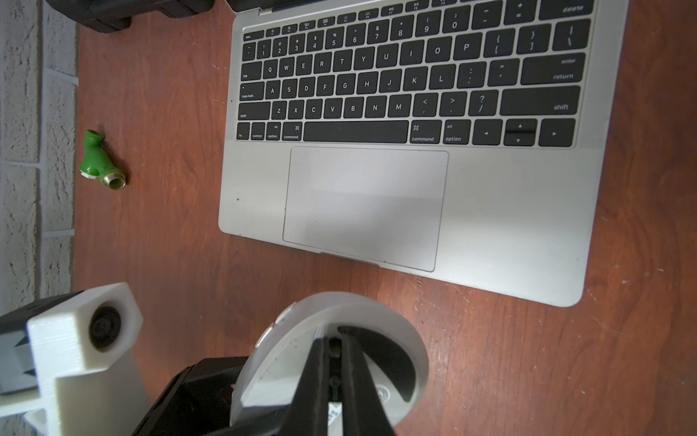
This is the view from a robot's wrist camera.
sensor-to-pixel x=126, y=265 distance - 340 millimetres
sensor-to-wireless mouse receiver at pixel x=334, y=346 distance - 89 millimetres
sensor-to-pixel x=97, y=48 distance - 361 millimetres
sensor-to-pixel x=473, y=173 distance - 176 millimetres
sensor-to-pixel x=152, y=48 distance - 313 millimetres
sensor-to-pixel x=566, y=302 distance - 159 millimetres
